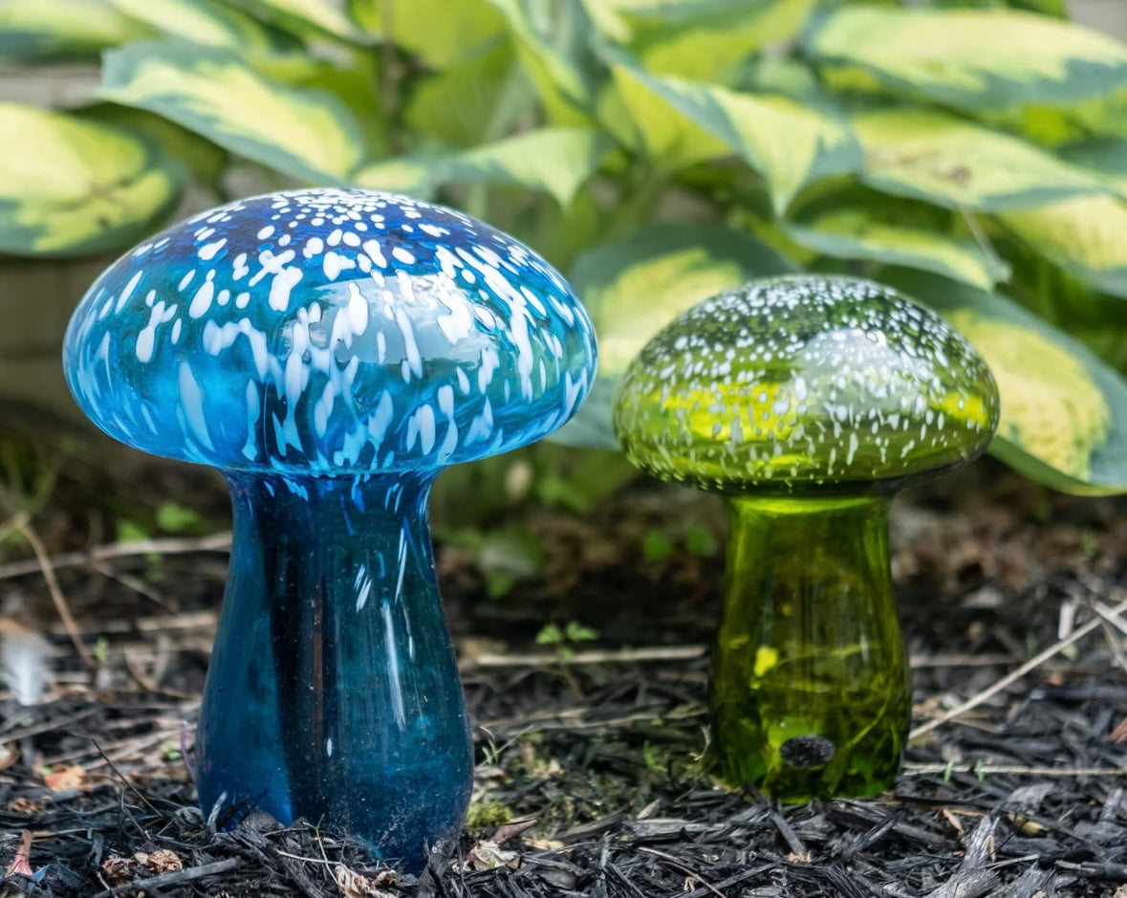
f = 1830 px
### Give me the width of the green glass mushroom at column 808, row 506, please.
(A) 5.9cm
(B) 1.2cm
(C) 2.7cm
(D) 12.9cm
D

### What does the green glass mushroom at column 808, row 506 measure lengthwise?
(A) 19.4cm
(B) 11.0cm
A

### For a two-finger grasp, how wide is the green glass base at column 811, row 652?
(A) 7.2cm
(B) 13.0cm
A

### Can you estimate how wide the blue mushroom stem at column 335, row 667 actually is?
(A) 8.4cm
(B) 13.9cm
A

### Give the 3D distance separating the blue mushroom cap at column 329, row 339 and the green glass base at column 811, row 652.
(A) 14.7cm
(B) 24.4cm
B

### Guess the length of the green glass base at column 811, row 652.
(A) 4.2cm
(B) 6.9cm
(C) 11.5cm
C

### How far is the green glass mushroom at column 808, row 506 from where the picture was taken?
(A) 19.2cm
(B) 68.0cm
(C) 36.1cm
B

